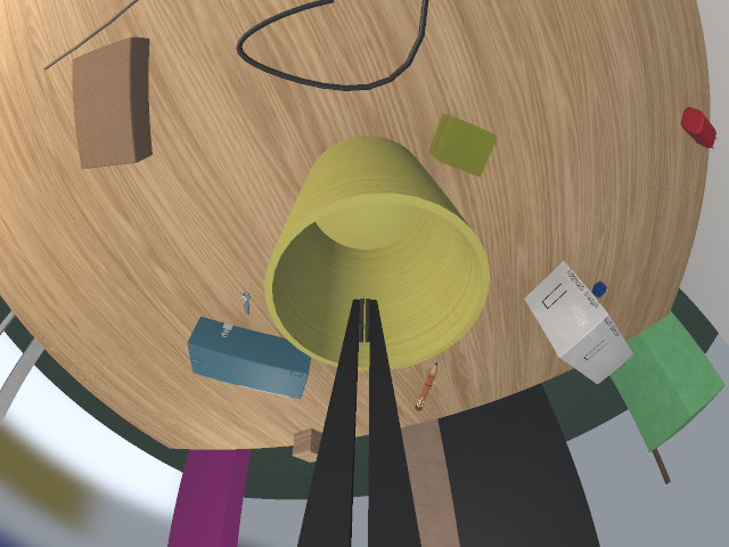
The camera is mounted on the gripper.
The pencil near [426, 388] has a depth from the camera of 33.0 cm.
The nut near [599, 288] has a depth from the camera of 25.2 cm.
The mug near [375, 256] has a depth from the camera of 21.3 cm.
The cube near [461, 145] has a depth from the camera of 15.4 cm.
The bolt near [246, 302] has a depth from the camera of 24.7 cm.
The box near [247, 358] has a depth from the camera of 24.7 cm.
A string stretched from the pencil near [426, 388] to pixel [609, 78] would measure 36.8 cm.
